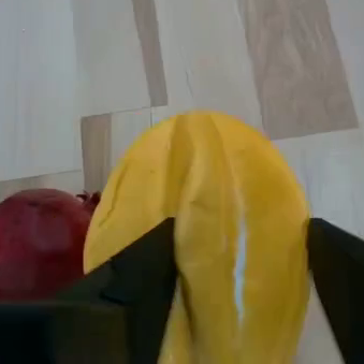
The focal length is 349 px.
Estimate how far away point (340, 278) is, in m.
0.08
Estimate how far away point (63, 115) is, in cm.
16.5
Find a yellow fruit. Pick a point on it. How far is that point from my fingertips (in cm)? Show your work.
Where the fingertips would meet: at (244, 230), depth ≈ 10.9 cm
Yellow fruit: at (221, 224), depth ≈ 9.7 cm
Forward = object depth - fingertip depth = 9.7 - 10.9 = -1.2 cm
Right of the fingertips ≈ -0.7 cm
Down from the fingertips ≈ -0.4 cm
Total distance = √(forward² + right² + down²) = √((-1.2)² + (-0.7)² + (-0.4)²) = 1.4 cm
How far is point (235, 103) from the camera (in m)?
0.17
